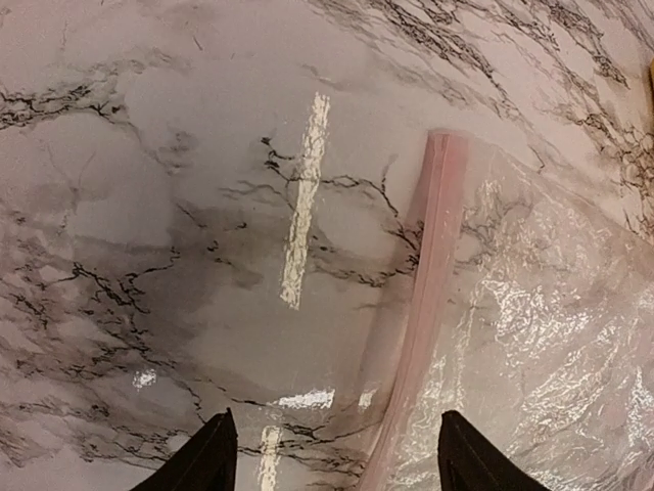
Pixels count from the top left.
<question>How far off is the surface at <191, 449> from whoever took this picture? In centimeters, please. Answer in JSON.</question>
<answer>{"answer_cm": 7.1}</answer>
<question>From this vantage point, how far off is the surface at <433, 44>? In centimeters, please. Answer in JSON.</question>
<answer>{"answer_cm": 15.3}</answer>
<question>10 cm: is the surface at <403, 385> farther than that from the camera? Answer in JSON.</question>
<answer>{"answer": true}</answer>
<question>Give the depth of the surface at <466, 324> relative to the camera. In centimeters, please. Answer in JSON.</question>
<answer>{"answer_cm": 15.9}</answer>
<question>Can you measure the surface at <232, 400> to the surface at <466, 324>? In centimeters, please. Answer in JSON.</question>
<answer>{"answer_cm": 11.4}</answer>
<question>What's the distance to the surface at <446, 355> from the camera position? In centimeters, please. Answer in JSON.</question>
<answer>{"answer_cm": 15.6}</answer>
